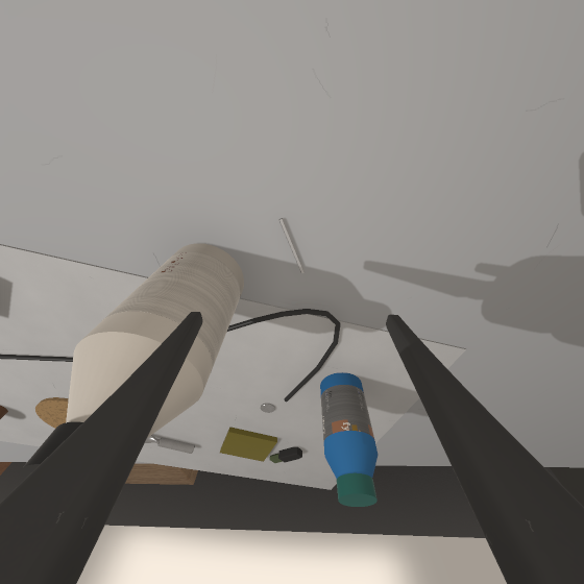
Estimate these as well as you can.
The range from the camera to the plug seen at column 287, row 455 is 0.354 metres.
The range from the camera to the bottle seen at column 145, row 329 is 0.104 metres.
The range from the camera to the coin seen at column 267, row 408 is 0.300 metres.
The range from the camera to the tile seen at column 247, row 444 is 0.347 metres.
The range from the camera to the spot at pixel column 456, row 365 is 0.247 metres.
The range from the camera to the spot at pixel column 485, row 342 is 0.227 metres.
